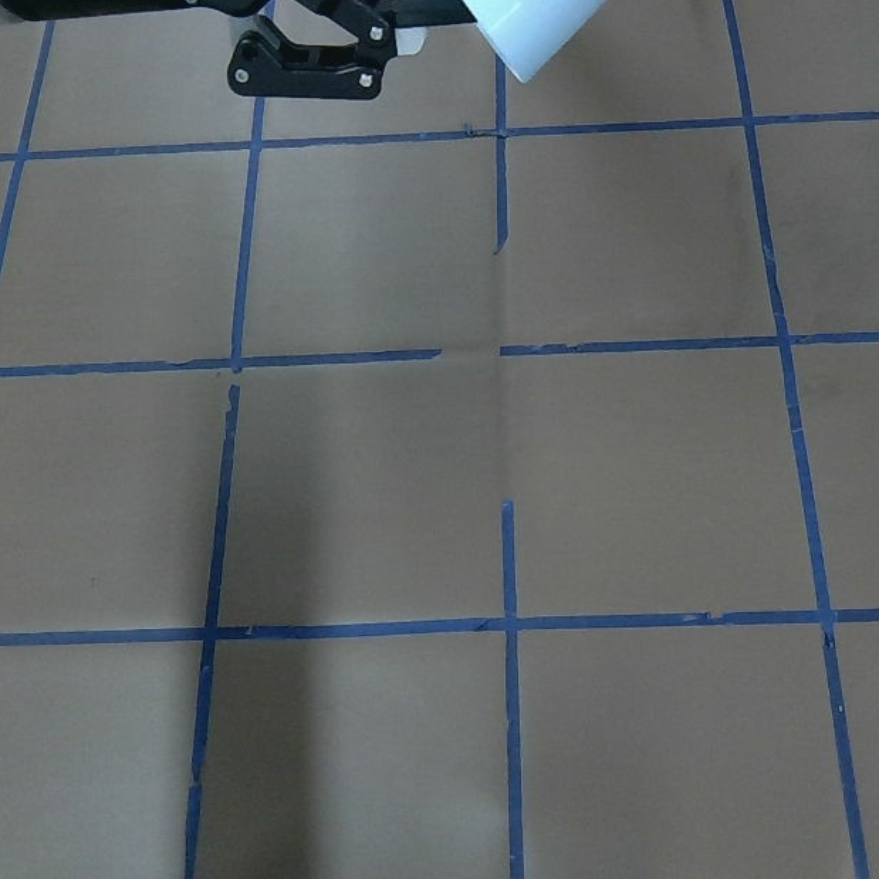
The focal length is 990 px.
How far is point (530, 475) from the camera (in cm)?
83.5
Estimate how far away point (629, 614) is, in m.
0.782
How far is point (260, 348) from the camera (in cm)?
89.9
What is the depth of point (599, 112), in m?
0.988
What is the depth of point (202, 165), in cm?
98.8
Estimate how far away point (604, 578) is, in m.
0.796
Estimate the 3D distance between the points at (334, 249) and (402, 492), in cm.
25.2
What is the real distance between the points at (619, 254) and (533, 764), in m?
0.448
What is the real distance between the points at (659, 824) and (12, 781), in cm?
49.0
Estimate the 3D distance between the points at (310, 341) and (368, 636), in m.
0.271
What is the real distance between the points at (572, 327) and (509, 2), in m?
0.538
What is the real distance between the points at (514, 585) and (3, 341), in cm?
52.0
